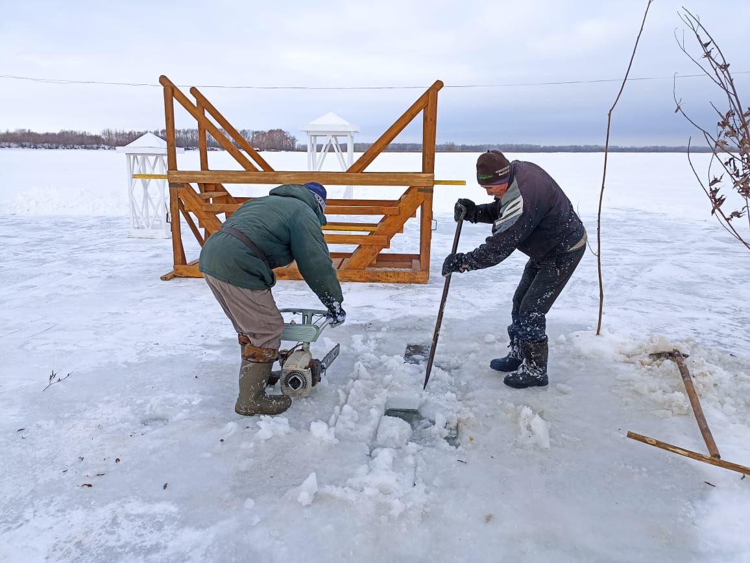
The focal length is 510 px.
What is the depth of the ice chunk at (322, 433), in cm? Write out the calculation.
Opposite edges: (309, 428), (338, 440)
Actual span ~ 18.4 cm
Span in pixels = sqrt((338 - 309)**2 + (440 - 428)**2) = 31 px
Depth = focal length * actual span / span in pixels = 510 * 18.4 / 31 = 302.7 cm
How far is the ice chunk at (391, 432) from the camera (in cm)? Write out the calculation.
Opposite edges: (376, 432), (412, 432)
Actual span ~ 21.2 cm
Span in pixels = 412 - 376 = 36 px
Depth = focal length * actual span / span in pixels = 510 * 21.2 / 36 = 300.3 cm
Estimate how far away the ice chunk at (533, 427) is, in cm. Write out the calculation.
Opposite edges: (528, 406), (528, 445)
Actual span ~ 23.3 cm
Span in pixels = 445 - 406 = 39 px
Depth = focal length * actual span / span in pixels = 510 * 23.3 / 39 = 304.7 cm
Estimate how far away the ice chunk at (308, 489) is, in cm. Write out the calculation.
Opposite edges: (316, 473), (300, 504)
Actual span ~ 16.8 cm
Span in pixels = sqrt((316 - 300)**2 + (504 - 473)**2) = 35 px
Depth = focal length * actual span / span in pixels = 510 * 16.8 / 35 = 244.8 cm
